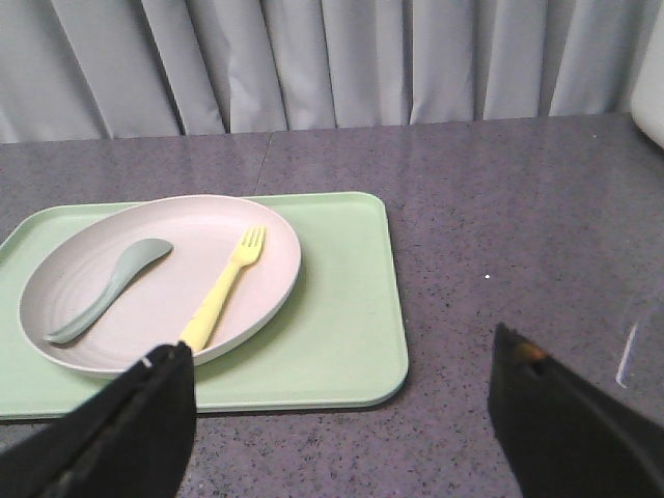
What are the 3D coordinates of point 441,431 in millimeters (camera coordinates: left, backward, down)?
(-71, -323, 122)

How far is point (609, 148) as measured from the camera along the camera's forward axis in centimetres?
61.5

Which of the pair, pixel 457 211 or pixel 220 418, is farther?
pixel 457 211

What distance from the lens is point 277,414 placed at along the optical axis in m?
0.339

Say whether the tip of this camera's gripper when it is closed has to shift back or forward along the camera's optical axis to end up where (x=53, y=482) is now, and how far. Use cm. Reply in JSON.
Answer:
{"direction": "back", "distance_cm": 5.1}

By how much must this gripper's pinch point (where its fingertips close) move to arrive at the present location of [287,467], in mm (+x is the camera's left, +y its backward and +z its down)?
(28, -193, 106)

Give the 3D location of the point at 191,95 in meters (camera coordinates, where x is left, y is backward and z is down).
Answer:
(0.186, -0.696, -0.191)

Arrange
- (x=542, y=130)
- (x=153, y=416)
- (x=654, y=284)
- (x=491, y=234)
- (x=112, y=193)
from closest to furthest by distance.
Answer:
(x=153, y=416) < (x=654, y=284) < (x=491, y=234) < (x=112, y=193) < (x=542, y=130)

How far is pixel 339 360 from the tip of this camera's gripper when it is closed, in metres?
0.260

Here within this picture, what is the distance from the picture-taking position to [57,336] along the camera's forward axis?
1.278ft

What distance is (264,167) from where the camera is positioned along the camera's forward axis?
2.083 feet

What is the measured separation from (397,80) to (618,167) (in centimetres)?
28.6

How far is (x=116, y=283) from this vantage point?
444mm

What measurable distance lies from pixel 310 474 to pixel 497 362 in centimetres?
23.0

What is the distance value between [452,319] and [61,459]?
1.173 feet

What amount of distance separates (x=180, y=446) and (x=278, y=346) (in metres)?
0.282

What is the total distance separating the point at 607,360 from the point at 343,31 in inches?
18.78

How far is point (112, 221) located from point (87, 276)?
0.061 m

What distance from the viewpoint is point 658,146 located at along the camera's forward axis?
2.009 feet

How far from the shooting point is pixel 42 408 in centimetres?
34.8

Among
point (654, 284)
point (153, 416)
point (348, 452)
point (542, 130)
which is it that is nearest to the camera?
point (153, 416)

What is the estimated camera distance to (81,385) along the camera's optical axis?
1.204 feet

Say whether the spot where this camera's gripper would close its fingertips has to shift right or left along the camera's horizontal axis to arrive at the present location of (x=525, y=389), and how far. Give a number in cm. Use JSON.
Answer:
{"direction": "right", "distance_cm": 3.4}

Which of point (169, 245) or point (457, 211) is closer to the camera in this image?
point (169, 245)

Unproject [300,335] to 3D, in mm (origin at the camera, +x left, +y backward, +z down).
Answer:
(22, -393, 76)

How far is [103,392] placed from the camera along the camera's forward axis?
0.296ft

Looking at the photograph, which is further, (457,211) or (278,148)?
(278,148)
